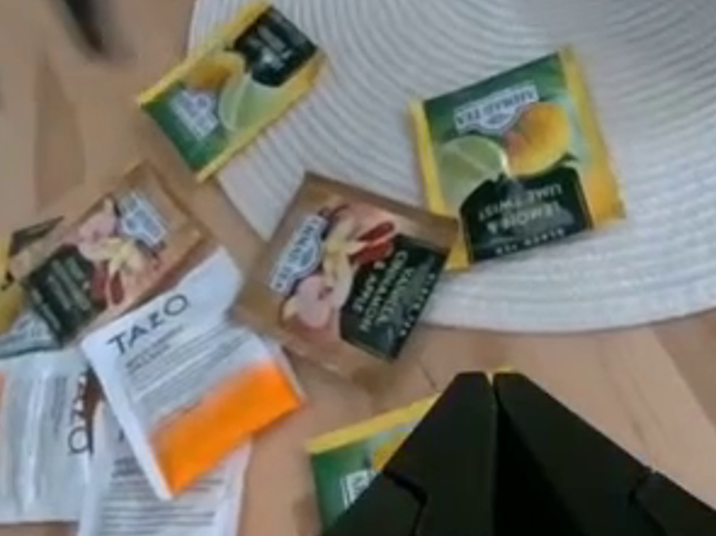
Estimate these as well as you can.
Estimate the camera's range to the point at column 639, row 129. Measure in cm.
26.4 centimeters.
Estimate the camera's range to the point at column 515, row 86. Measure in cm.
29.2 centimeters.
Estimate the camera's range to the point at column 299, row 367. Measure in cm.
28.5 centimeters.
